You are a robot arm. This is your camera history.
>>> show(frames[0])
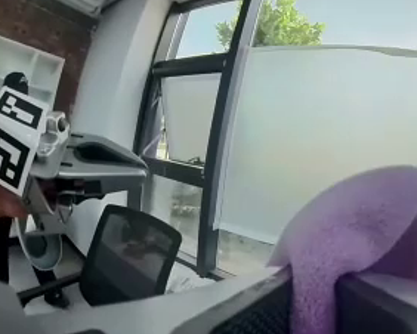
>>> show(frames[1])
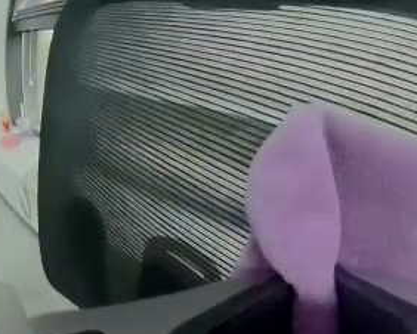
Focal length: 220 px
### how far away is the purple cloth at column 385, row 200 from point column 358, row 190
~14 millimeters

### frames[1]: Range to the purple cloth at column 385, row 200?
Its depth is about 78 millimeters.

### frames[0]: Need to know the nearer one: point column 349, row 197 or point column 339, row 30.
The closer one is point column 349, row 197.

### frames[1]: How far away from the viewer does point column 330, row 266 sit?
I'd say 83 millimeters.

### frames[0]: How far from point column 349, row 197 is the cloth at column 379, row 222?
Approximately 17 millimeters.

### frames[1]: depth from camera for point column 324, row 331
That's 82 millimeters.

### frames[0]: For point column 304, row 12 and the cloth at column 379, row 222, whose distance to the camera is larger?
That's point column 304, row 12.

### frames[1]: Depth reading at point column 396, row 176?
Depth: 75 millimeters.

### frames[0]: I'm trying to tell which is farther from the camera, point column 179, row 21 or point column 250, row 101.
Farther: point column 179, row 21

